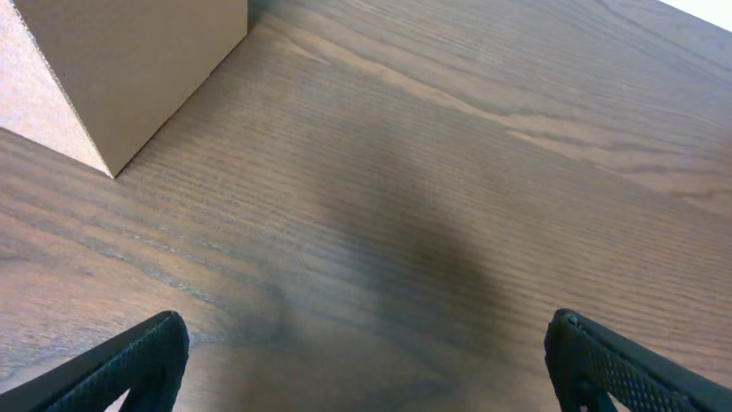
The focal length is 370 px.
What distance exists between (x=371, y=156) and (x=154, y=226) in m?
0.124

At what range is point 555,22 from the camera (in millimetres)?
378

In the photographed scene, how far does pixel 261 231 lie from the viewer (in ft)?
0.617

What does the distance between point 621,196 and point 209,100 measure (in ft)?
0.967

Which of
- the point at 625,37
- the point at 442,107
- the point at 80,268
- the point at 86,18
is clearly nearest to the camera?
the point at 86,18

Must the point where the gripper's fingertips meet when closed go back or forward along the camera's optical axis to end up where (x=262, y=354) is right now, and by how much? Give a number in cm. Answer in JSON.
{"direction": "forward", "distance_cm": 6.7}

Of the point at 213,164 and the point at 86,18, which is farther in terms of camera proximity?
the point at 213,164

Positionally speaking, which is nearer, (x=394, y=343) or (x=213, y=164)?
(x=394, y=343)

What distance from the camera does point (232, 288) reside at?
171mm

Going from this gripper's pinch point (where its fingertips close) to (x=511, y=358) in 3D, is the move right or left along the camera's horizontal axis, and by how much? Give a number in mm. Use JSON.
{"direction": "right", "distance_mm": 77}

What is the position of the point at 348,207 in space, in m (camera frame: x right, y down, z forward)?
(-0.008, 0.002, 0.208)

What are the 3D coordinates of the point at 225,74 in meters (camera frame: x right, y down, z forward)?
(-0.085, -0.081, 0.230)

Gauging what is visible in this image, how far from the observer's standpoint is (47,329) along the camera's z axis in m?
0.146

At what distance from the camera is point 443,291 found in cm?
19.9

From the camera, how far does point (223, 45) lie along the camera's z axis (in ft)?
0.747

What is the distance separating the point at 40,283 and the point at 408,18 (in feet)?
0.989

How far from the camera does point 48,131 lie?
16.6 centimetres

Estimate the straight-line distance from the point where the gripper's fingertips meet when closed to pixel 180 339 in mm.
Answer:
47

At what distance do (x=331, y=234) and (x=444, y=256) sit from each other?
0.214ft

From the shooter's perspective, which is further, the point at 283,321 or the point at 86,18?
the point at 283,321

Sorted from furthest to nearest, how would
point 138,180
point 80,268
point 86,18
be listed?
point 138,180
point 80,268
point 86,18

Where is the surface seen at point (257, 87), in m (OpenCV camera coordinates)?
(-0.066, -0.073, 0.232)

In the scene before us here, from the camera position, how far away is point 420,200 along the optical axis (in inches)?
8.80

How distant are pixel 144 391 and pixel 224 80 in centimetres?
19.0

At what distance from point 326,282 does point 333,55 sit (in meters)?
0.166

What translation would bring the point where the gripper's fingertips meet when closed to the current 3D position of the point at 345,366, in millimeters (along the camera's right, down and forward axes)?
(-7, 39, 73)

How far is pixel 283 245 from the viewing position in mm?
188
